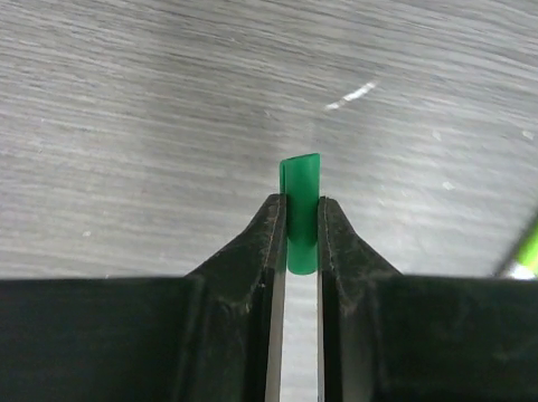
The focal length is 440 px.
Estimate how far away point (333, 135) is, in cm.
18.8
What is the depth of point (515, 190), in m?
0.202
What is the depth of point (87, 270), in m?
0.192
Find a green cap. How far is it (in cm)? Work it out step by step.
Pixel: (298, 171)
Opposite edges: (299, 156), (299, 274)
Apparent size = 274 − 156 = 118 px
Actual size ≈ 3.9 cm
Distance from the camera = focal length × actual size / apparent size = 440 × 3.9 / 118 = 14.5 cm
